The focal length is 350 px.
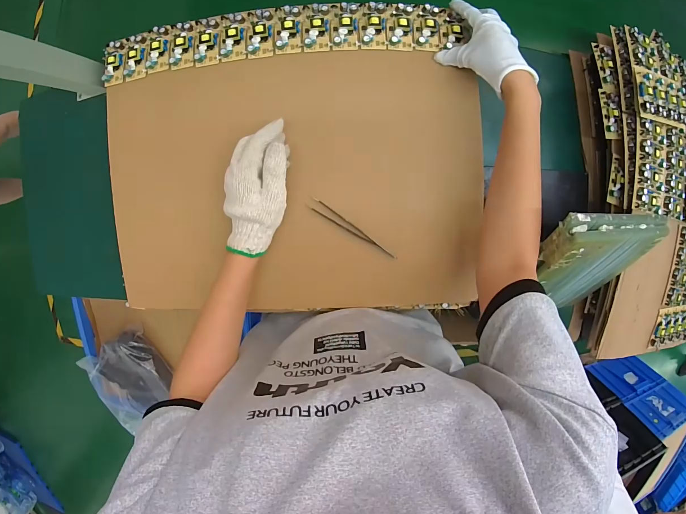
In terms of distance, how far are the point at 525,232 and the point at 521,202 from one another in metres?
0.030

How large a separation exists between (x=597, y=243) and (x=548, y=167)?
9.00 inches

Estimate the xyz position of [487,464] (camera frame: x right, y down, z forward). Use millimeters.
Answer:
(92, 126, 172)

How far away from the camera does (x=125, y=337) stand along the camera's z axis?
2.248 ft

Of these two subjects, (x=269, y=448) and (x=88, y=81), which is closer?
(x=269, y=448)

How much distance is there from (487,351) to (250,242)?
26.4 cm

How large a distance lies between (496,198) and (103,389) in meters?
0.965

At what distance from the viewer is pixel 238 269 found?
1.189 ft

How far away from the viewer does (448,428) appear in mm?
209

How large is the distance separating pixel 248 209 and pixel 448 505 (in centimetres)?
31.7

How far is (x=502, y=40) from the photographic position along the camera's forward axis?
0.297 m

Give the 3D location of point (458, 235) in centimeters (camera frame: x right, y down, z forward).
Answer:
(14.9, -2.6, 42.8)

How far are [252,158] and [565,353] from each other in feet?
1.115

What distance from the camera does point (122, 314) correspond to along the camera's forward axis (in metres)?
0.734

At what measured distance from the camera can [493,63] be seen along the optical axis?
302mm

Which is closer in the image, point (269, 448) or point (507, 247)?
point (269, 448)

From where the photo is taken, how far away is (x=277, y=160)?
33.9 centimetres

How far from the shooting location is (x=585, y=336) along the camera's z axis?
48.9 centimetres

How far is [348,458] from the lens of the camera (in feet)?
0.672

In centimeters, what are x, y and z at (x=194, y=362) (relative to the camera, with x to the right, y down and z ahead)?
(-15.0, 11.1, 32.3)
